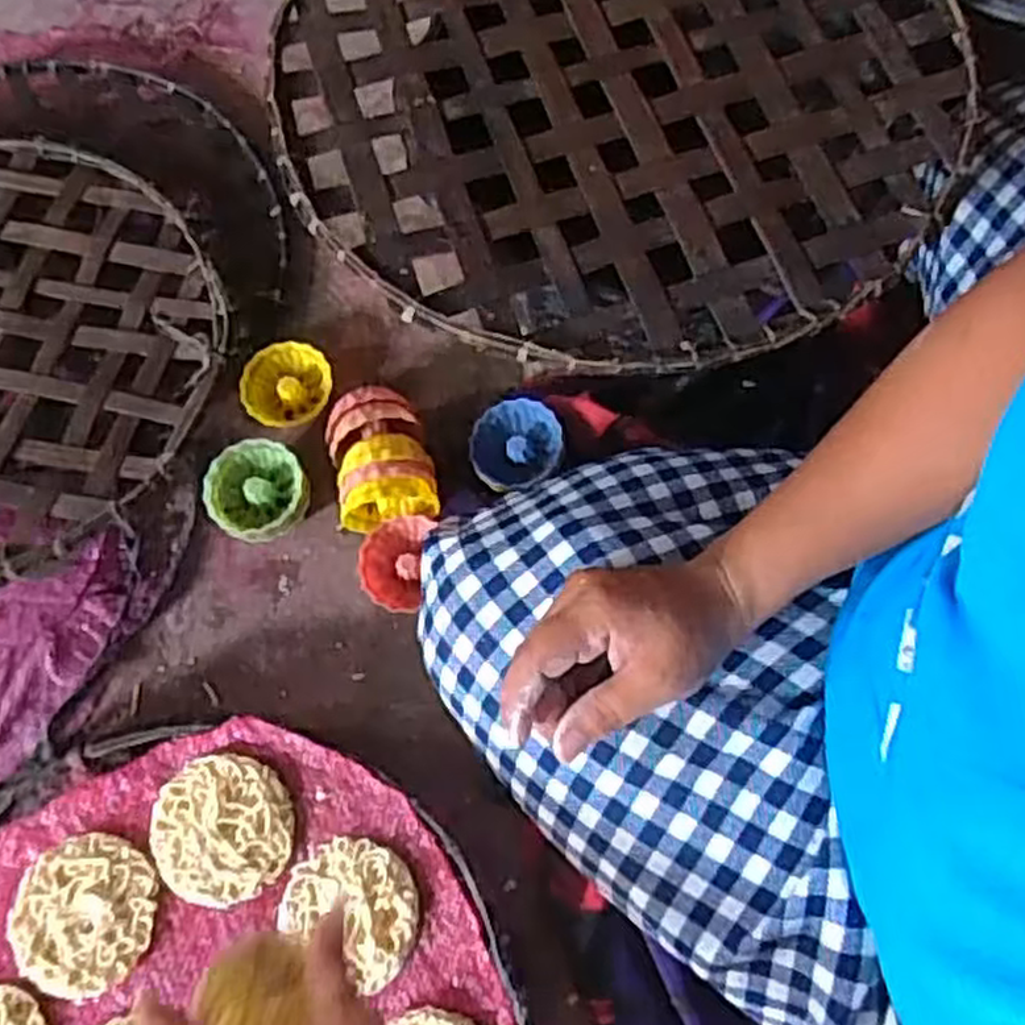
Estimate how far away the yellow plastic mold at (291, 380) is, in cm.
66.3
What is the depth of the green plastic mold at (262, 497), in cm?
62.0
